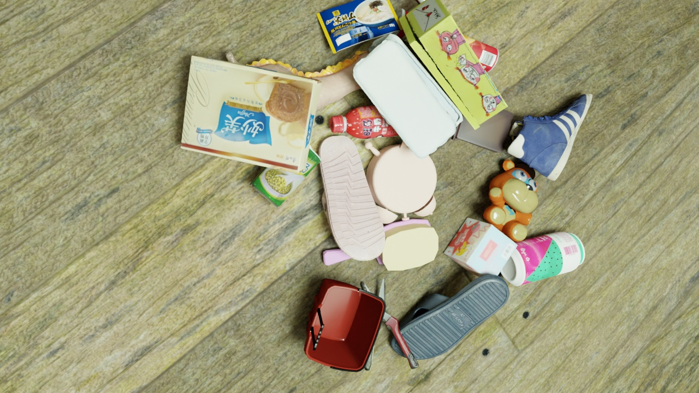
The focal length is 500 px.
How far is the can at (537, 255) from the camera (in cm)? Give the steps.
Opposite edges: (501, 270), (584, 247)
True span: about 18.2 cm
Span in the image = sqrt((584 - 501)^2 + (270 - 247)^2) = 86 px
Depth = focal length * true span / span in the image = 500 * 18.2 / 86 = 105.8 cm
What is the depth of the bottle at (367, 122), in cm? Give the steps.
Opposite edges: (330, 130), (391, 126)
True span: about 11.3 cm
Span in the image = sqrt((391 - 330)^2 + (130 - 126)^2) = 61 px
Depth = focal length * true span / span in the image = 500 * 11.3 / 61 = 92.6 cm
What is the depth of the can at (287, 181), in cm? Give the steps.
Opposite edges: (310, 146), (264, 197)
True span: about 12.2 cm
Span in the image = sqrt((310 - 264)^2 + (197 - 146)^2) = 69 px
Depth = focal length * true span / span in the image = 500 * 12.2 / 69 = 88.4 cm
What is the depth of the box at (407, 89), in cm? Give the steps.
Opposite edges: (372, 44), (449, 138)
True span: about 21.7 cm
Span in the image = sqrt((449 - 372)^2 + (138 - 44)^2) = 122 px
Depth = focal length * true span / span in the image = 500 * 21.7 / 122 = 88.9 cm
